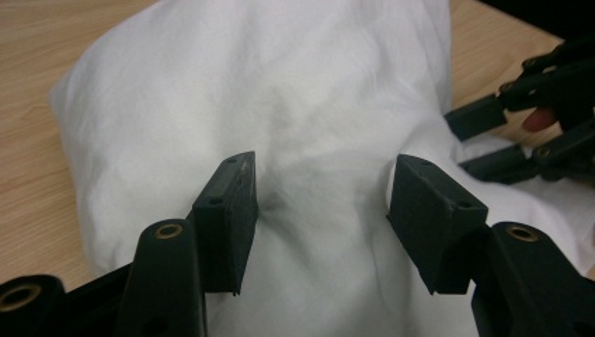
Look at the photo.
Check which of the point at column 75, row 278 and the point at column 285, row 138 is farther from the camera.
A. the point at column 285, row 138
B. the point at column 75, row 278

B

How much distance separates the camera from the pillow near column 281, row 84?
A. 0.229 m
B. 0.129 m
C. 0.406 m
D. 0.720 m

B

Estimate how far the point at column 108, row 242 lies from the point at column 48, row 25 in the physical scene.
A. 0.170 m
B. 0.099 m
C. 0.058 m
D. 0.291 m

D

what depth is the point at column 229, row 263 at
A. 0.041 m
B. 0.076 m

B

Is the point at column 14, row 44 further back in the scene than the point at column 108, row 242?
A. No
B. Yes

B

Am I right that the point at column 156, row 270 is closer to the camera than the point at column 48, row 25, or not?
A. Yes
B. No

A

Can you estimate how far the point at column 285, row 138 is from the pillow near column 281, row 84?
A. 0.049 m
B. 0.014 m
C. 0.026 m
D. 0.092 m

C

